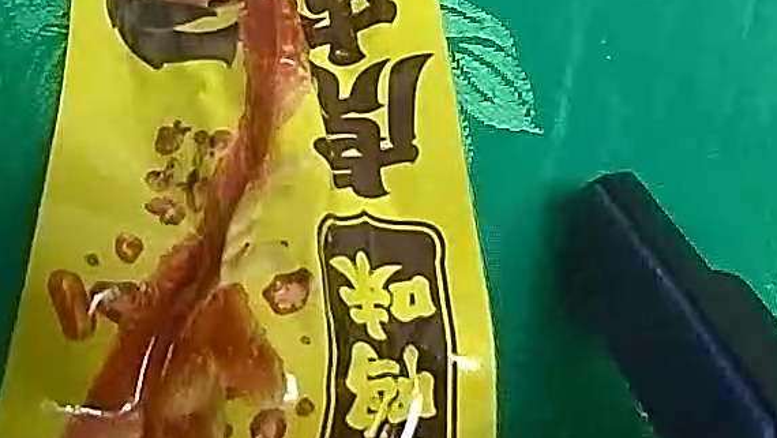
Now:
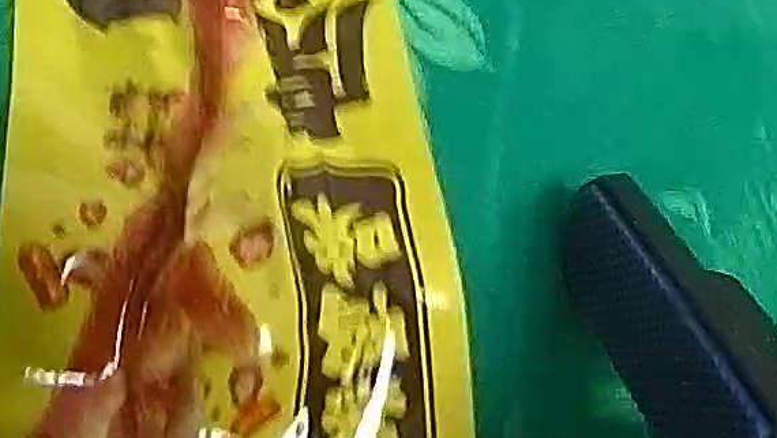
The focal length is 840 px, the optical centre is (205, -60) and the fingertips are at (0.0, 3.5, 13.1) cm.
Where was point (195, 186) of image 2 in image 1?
[235, 229]
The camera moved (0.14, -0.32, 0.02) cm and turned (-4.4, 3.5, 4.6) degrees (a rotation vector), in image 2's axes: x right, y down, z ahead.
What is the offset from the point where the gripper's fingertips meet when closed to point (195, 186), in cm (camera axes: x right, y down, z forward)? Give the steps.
Same point in image 1: (235, 229)
Lens distortion: too large to triangulate
Estimated depth ≈ 11.3 cm
Right of the camera = (x - centre x) · depth / focal length = (195 - 205) · 11.3 / 840 = -0.1 cm
Down from the camera = (y - centre y) · depth / focal length = (186 - (-60)) · 11.3 / 840 = 3.3 cm
Offset = (right, down, depth) - fingertips = (-0.1, 3.3, 11.3) - (0.0, 3.5, 13.1) = (-0.1, -0.2, -1.8) cm
Between the fingers? yes
